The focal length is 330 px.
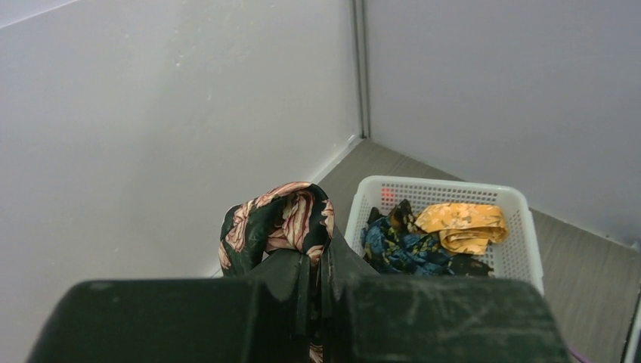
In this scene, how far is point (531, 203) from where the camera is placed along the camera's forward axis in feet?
2.64

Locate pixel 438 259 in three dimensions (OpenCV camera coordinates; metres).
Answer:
(0.236, 0.155, 0.650)

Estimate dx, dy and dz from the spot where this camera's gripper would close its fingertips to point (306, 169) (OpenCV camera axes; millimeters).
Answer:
(-36, -52, 754)

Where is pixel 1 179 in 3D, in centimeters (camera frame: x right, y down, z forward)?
(-40.9, -0.3, 41.5)

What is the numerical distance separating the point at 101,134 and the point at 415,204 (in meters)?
0.63

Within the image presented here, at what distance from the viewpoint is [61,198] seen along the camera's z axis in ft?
1.56

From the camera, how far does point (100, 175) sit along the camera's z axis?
1.649 ft

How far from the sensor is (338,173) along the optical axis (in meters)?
0.94

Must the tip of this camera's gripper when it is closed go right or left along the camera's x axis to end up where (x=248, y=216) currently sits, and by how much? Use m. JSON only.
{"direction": "left", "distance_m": 0.022}

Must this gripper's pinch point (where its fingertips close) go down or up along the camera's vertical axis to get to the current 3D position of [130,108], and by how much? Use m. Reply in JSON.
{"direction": "up", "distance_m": 0.131}

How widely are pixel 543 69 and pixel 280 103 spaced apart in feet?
1.72

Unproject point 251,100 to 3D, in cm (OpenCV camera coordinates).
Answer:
(-14.1, -16.5, 66.6)

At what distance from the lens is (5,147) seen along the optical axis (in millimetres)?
405

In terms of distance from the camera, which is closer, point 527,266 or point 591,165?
point 527,266

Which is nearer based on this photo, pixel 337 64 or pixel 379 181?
pixel 379 181

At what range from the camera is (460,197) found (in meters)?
0.73

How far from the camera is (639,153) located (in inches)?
23.16

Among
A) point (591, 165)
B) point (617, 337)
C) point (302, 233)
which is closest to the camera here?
point (302, 233)

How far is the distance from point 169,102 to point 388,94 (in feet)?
1.89

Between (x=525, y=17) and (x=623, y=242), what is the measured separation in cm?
53.6

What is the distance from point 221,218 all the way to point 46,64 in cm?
41.8

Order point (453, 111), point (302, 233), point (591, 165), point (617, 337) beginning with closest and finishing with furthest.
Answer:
point (302, 233) → point (617, 337) → point (591, 165) → point (453, 111)

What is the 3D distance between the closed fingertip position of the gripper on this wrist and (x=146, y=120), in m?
0.48

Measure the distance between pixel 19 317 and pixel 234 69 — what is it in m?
0.53

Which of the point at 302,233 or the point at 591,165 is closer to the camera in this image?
the point at 302,233

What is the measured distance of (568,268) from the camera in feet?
2.19

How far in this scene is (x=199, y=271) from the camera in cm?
74.7
